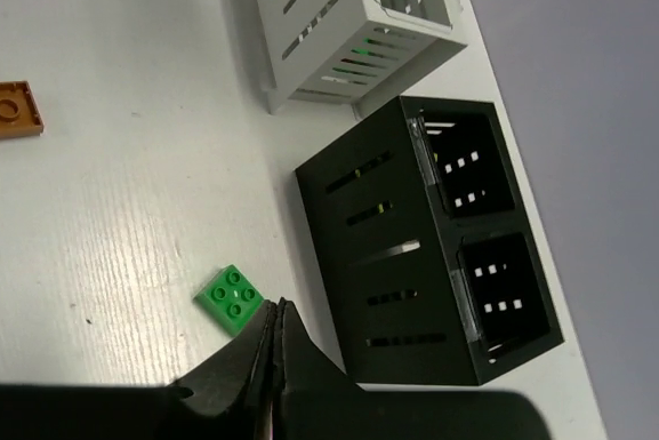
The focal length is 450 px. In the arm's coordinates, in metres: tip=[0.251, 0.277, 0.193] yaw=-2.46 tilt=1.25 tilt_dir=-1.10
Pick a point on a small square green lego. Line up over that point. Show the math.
Small square green lego: at (233, 295)
Going straight down, the gripper lands at: (142, 353)
Error right in the picture ≈ 0.054 m
Error up in the picture ≈ 0.043 m
Picture right, in the arm's axes = (cos(yaw), sin(yaw)) = (cos(-2.46), sin(-2.46)) = (-0.777, -0.630)
Picture up, in the arm's axes = (-sin(yaw), cos(yaw)) = (0.630, -0.777)
Move = error right × picture right + error up × picture up = 0.054 × (-0.777, -0.630) + 0.043 × (0.630, -0.777) = (-0.015, -0.067) m
New position = tip + move = (0.251, 0.277) + (-0.015, -0.067) = (0.236, 0.210) m
Length of the move = √((-0.015)² + (-0.067)²) = 0.069 m
Lined up before moving (within 0.02 m)? 0.069 ≥ 0.02, so no
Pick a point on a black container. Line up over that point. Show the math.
Black container: at (433, 244)
Going straight down, the gripper lands at: (142, 353)
Error right in the picture ≈ 0.139 m
Error up in the picture ≈ 0.067 m
Picture right, in the arm's axes = (cos(yaw), sin(yaw)) = (cos(-2.46), sin(-2.46)) = (-0.777, -0.630)
Picture up, in the arm's axes = (-sin(yaw), cos(yaw)) = (0.630, -0.777)
Move = error right × picture right + error up × picture up = 0.139 × (-0.777, -0.630) + 0.067 × (0.630, -0.777) = (-0.066, -0.140) m
New position = tip + move = (0.251, 0.277) + (-0.066, -0.140) = (0.185, 0.137) m
Length of the move = √((-0.066)² + (-0.140)²) = 0.155 m
Lined up before moving (within 0.02 m)? 0.155 ≥ 0.02, so no
